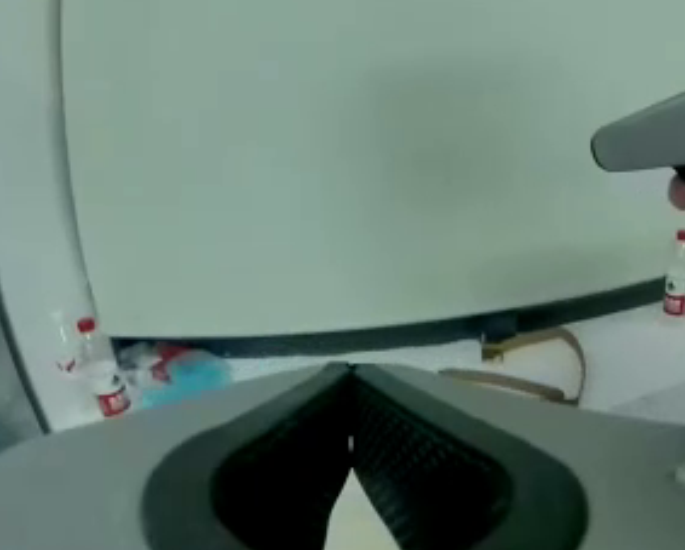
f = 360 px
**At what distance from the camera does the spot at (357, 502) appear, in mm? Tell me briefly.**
Around 482 millimeters.

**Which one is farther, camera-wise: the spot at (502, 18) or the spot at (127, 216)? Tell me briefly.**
The spot at (127, 216), it's more distant.

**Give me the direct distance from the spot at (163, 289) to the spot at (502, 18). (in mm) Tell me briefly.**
Around 860 millimeters, point to point.

